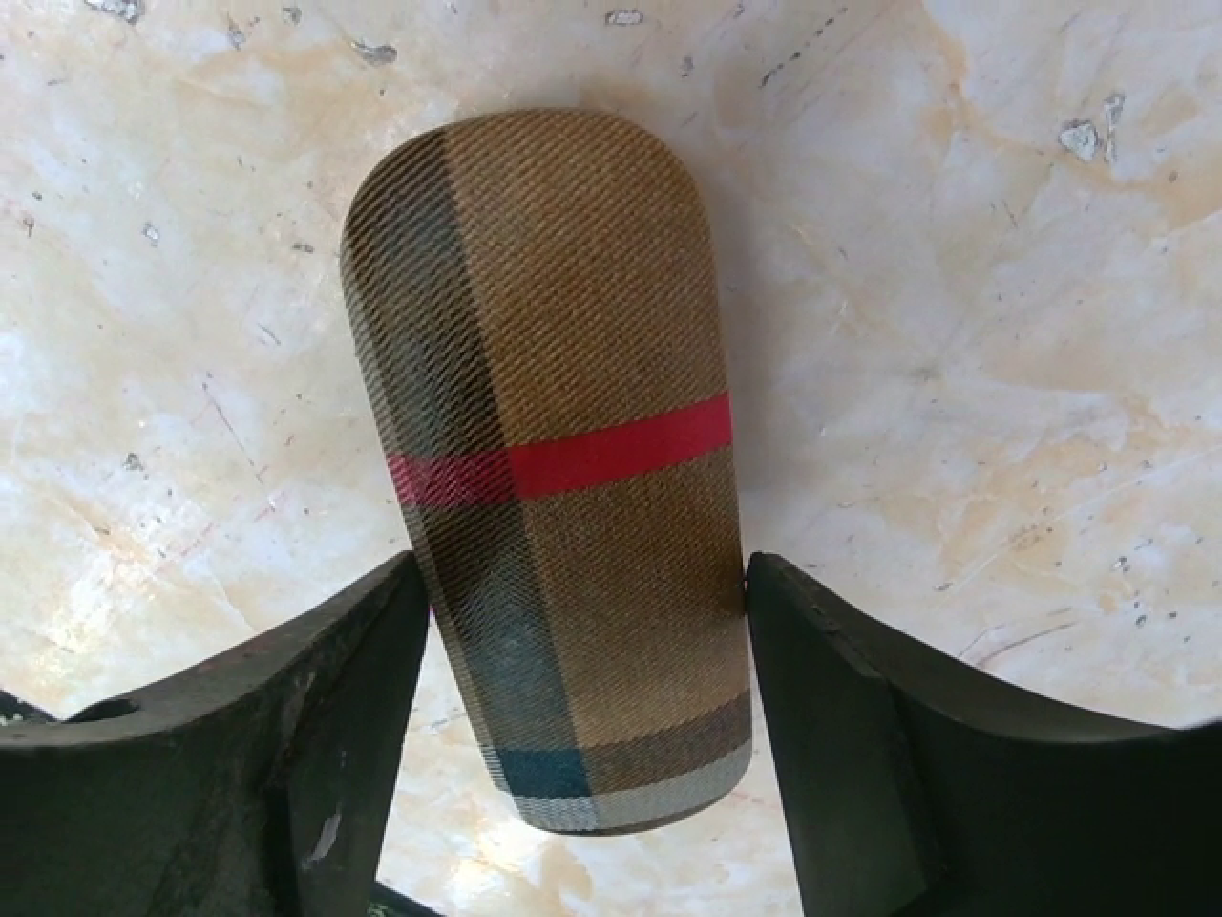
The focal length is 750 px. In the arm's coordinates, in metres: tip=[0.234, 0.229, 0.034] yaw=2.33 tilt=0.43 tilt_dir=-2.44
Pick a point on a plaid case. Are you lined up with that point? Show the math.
Plaid case: at (554, 478)
Where the gripper would land: (592, 566)
Offset right in the picture ≈ -0.006 m
Offset up in the picture ≈ 0.027 m
Picture right, in the arm's axes = (cos(yaw), sin(yaw)) = (cos(2.33), sin(2.33)) = (-0.688, 0.725)
Picture up, in the arm's axes = (-sin(yaw), cos(yaw)) = (-0.725, -0.688)
Move = offset right × picture right + offset up × picture up = -0.006 × (-0.688, 0.725) + 0.027 × (-0.725, -0.688) = (-0.015, -0.023) m
New position = tip + move = (0.234, 0.229) + (-0.015, -0.023) = (0.219, 0.206) m
Distance to move = √((-0.015)² + (-0.023)²) = 0.027 m
Lined up (within 0.02 m)? 0.027 ≥ 0.02, so no
